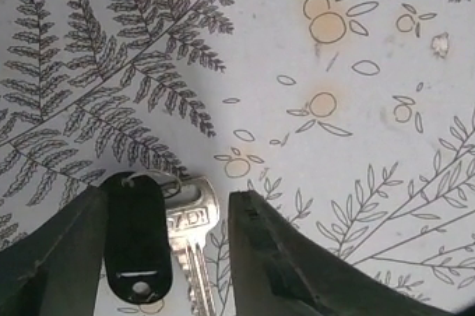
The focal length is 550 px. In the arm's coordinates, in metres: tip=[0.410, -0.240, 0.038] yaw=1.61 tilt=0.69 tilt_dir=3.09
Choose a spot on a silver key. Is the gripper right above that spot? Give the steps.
Silver key: at (194, 217)
Where the gripper would land: (160, 179)
Offset right in the image ≈ 0.011 m
Offset up in the image ≈ -0.013 m
Image right, in the arm's axes = (cos(yaw), sin(yaw)) = (cos(1.61), sin(1.61)) = (-0.039, 0.999)
Image up, in the arm's axes = (-sin(yaw), cos(yaw)) = (-0.999, -0.039)
Move = offset right * image right + offset up * image up = 0.011 * (-0.039, 0.999) + (-0.013) * (-0.999, -0.039) = (0.013, 0.011) m
Target = tip + move = (0.410, -0.240) + (0.013, 0.011) = (0.423, -0.229) m
Distance to move = sqrt(0.013^2 + 0.011^2) = 0.017 m
Lined up (within 0.02 m)? 0.017 < 0.02, so yes
